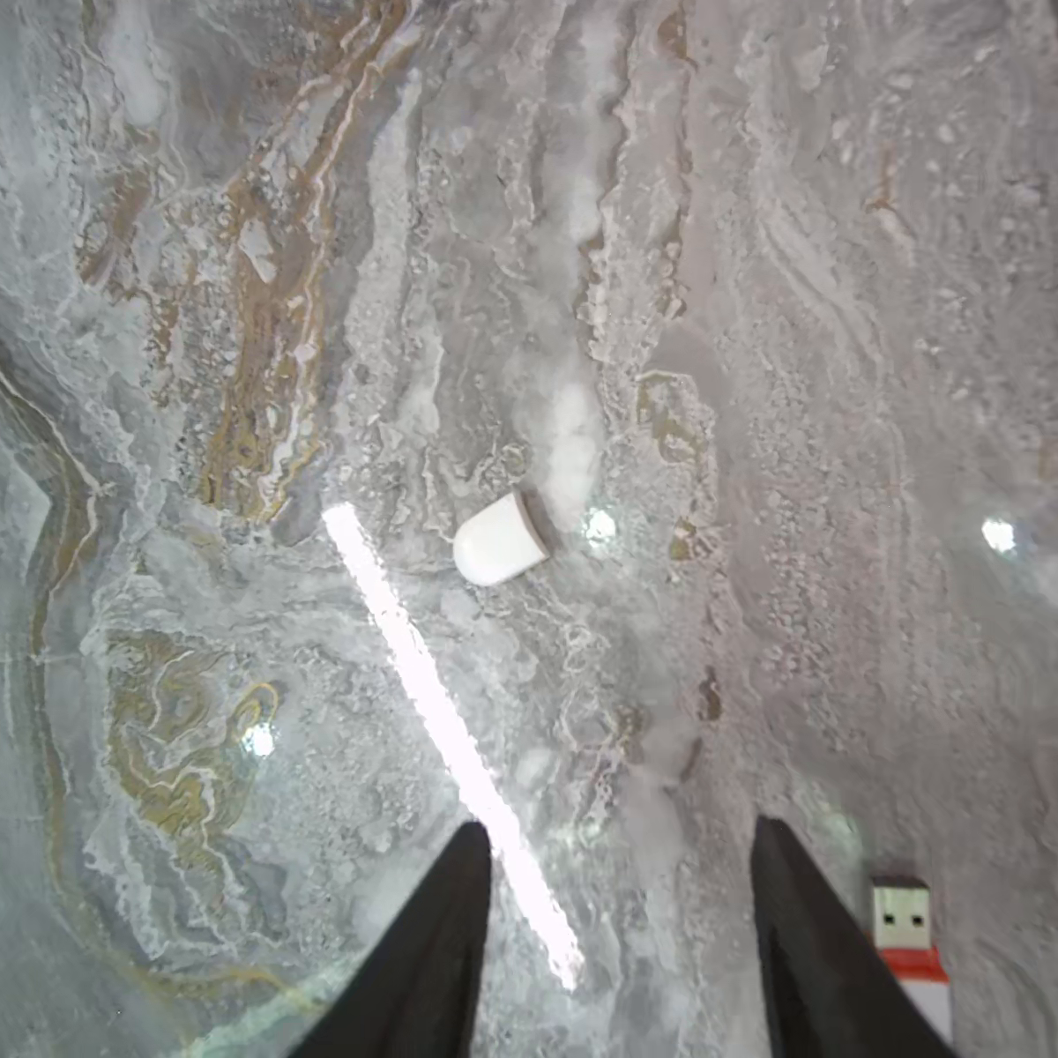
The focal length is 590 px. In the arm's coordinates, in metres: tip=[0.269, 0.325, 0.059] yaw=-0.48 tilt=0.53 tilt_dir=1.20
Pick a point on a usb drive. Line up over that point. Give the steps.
Usb drive: at (905, 926)
Going straight down, the gripper lands at: (631, 760)
Gap right in the image ≈ 0.060 m
Gap up in the image ≈ -0.029 m
Image right, in the arm's axes = (cos(yaw), sin(yaw)) = (cos(-0.48), sin(-0.48)) = (0.887, -0.462)
Image up, in the arm's axes = (-sin(yaw), cos(yaw)) = (0.462, 0.887)
Move = gap right * image right + gap up * image up = 0.060 * (0.887, -0.462) + (-0.029) * (0.462, 0.887) = (0.040, -0.053) m
Target = tip + move = (0.269, 0.325) + (0.040, -0.053) = (0.309, 0.272) m
Length of the move = sqrt(0.040^2 + (-0.053)^2) = 0.066 m
Lined up already (within 0.02 m)? 0.066 >= 0.02, so no
